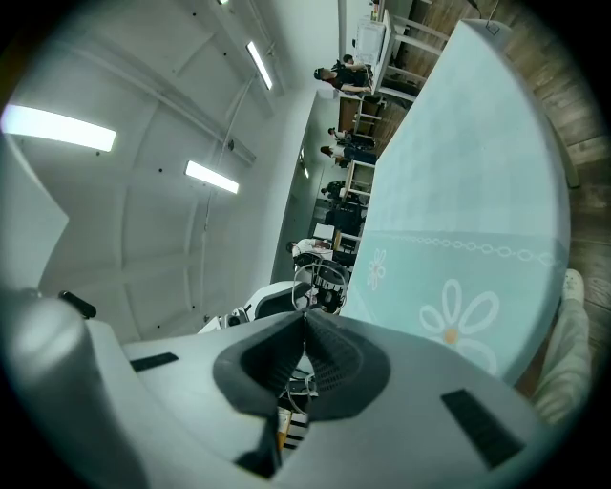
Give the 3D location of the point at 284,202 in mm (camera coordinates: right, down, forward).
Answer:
(-575, -1166, 3985)

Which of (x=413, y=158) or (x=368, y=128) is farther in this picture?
(x=368, y=128)

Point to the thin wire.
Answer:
(305,329)

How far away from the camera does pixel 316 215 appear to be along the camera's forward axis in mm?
5918

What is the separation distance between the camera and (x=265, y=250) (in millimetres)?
4157

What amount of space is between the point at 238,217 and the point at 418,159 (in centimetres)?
450.4

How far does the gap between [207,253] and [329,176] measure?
5388 millimetres

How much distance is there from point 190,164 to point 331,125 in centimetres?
566.5

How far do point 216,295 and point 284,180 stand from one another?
165.71 inches

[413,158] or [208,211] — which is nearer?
[413,158]

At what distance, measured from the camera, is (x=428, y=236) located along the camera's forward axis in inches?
9.25

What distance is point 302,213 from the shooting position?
5962 mm

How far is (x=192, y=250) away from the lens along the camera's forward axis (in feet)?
9.77

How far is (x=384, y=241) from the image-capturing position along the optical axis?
463 mm

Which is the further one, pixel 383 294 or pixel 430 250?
pixel 383 294

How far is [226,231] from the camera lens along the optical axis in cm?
407.6

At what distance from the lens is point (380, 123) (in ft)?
11.67

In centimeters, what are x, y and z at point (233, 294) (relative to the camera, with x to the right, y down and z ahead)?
(-237.4, 170.2, 441.2)
